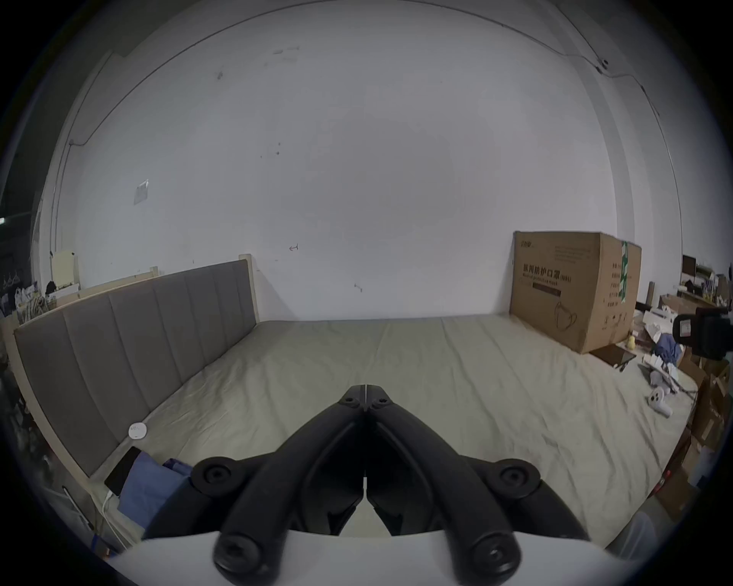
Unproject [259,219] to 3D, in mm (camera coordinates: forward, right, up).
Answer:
(1046, -584, 408)

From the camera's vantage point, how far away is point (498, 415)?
40.3 cm

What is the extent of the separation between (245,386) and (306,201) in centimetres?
90.1

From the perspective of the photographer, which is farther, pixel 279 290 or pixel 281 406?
pixel 279 290

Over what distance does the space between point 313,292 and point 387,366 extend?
2.080 ft

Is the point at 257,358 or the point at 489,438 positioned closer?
the point at 489,438

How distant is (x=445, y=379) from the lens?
1.917ft

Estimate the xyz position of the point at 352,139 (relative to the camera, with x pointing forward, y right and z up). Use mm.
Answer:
(958, -73, 814)

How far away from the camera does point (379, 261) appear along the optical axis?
1108 millimetres

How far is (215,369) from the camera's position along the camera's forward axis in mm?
625

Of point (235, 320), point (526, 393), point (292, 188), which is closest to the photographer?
point (526, 393)

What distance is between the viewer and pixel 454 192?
102.3 centimetres

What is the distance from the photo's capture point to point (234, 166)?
968mm

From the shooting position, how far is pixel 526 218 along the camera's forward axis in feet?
3.426

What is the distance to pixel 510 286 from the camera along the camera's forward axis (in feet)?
3.747

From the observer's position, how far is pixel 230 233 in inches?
41.65

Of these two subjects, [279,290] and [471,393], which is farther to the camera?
[279,290]

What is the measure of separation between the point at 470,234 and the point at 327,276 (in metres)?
0.811

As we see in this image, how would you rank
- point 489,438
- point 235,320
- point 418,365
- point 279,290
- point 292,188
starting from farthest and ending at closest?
point 279,290 → point 292,188 → point 235,320 → point 418,365 → point 489,438

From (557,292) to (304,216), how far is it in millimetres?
1298

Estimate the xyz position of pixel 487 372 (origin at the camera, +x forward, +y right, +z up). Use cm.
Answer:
(58.6, 37.8, -24.7)

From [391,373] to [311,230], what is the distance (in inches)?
31.68

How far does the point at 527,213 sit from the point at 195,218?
2.050m
